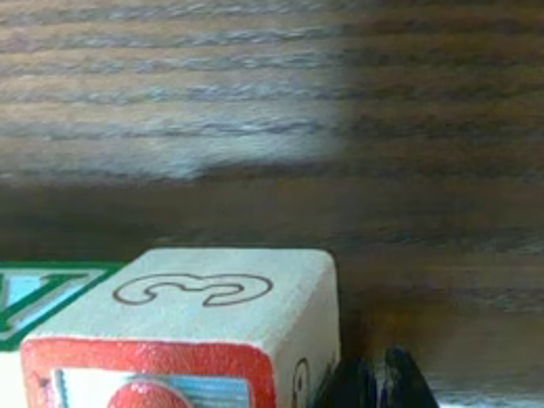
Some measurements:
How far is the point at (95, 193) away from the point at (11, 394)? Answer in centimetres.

The distance is about 3.4 cm.

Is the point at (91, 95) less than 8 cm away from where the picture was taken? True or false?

false

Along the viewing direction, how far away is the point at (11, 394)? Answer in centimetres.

That's 8.2 cm.

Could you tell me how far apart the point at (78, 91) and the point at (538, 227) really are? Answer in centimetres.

I'd say 6.9 cm.

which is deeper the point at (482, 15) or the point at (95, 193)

The point at (95, 193) is further.

